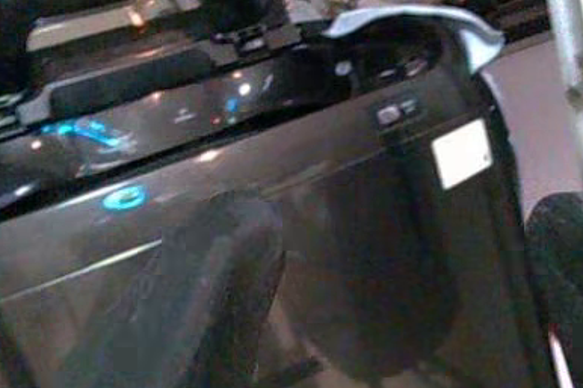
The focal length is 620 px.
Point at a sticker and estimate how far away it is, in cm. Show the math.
Pixel: (464, 154)
Edges: (451, 131), (474, 176)
Span in pixels = sqrt((474 - 451)**2 + (176 - 131)**2) = 51 px
Physical span ~ 4.1 cm
Depth = focal length * physical span / span in pixels = 620 * 4.1 / 51 = 49.8 cm
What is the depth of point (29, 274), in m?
0.384
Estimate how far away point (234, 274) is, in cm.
7.3
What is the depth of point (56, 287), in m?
0.390
